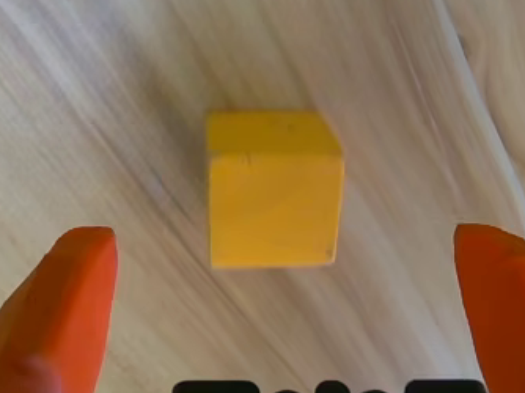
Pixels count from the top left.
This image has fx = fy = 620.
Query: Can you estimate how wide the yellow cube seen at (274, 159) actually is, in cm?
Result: 3.9 cm
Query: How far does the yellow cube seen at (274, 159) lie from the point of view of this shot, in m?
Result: 0.177 m
